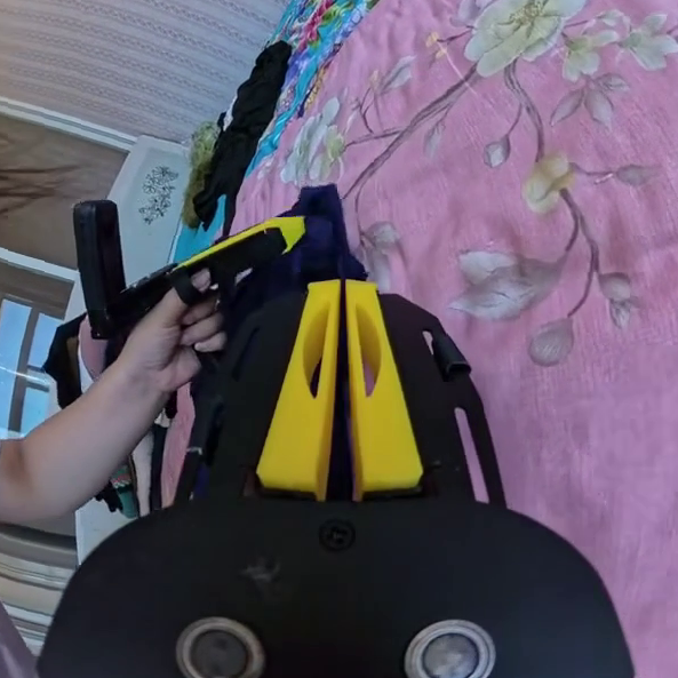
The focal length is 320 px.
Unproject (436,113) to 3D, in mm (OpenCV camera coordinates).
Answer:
(69, -153, 179)

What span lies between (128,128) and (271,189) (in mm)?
1992

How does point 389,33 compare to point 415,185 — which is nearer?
point 415,185

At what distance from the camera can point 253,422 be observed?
73mm

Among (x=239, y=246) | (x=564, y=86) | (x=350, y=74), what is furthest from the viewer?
(x=350, y=74)

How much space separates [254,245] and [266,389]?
18.2 centimetres

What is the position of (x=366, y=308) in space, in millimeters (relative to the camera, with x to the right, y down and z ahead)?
(9, -10, 103)

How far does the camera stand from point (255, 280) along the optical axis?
0.400 m

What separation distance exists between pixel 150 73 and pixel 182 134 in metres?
0.478

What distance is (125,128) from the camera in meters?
1.490

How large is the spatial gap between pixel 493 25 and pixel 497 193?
0.450 ft

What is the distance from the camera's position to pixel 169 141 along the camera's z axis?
64.62 inches

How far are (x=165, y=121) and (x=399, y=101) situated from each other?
6.743 ft

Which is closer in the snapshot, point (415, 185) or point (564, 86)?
point (564, 86)

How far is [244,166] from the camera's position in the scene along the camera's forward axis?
64.2cm

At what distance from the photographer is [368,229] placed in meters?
0.228

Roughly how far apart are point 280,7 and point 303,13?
24.64 inches

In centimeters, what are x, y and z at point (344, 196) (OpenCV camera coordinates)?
(0.5, -12.3, 25.8)

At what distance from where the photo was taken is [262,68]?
0.681 m

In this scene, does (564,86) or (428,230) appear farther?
(428,230)

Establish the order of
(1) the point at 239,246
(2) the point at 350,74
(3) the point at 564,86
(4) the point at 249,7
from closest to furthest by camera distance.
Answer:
(3) the point at 564,86
(1) the point at 239,246
(2) the point at 350,74
(4) the point at 249,7

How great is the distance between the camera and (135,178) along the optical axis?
150.7cm

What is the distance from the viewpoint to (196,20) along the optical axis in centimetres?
92.6
